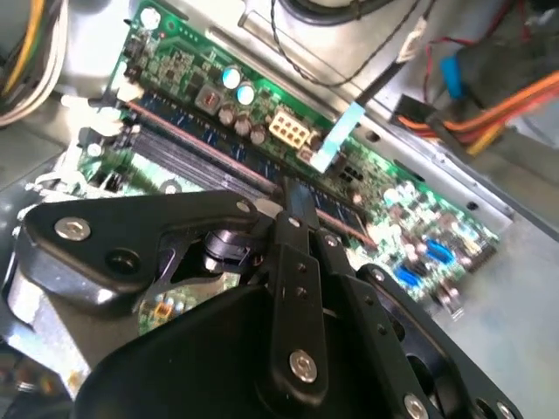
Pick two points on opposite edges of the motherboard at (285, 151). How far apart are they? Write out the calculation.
Actual span ≈ 21.8 cm
Edge pixels: (109, 88), (478, 221)
Span in the image = sqrt((478 - 109)^2 + (221 - 88)^2) = 392 px
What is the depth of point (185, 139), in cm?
15.1
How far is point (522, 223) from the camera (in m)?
0.218
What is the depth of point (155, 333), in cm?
6.4
